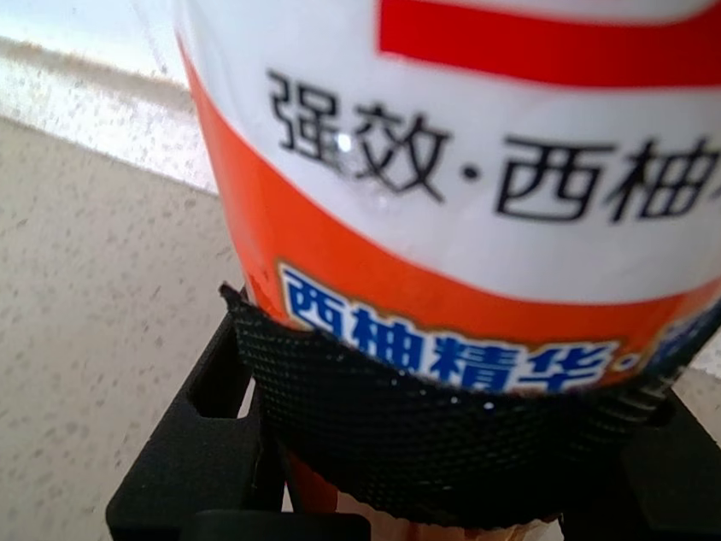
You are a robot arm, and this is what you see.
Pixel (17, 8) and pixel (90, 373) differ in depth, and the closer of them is pixel (90, 373).
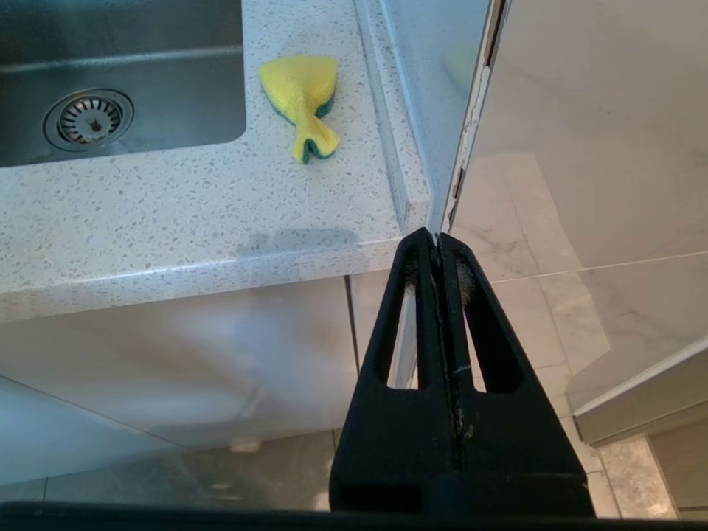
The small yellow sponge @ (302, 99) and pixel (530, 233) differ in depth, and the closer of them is pixel (530, 233).
